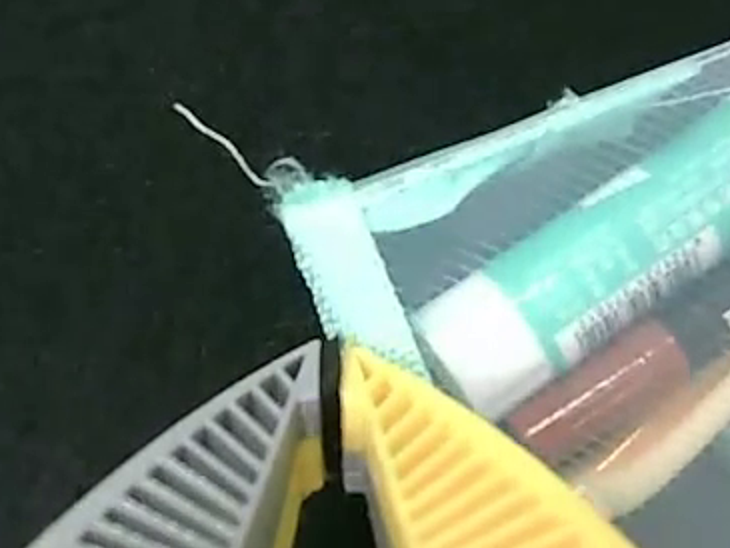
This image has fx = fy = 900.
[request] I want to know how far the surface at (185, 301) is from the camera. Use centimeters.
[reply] 14.1 cm
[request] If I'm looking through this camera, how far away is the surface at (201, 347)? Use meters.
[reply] 0.141 m
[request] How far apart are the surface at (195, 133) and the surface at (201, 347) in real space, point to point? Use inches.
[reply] 1.3 in
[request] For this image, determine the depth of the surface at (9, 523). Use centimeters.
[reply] 13.6 cm
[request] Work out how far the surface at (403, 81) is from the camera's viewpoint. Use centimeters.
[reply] 14.5 cm
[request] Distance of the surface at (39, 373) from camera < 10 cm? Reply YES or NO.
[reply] NO
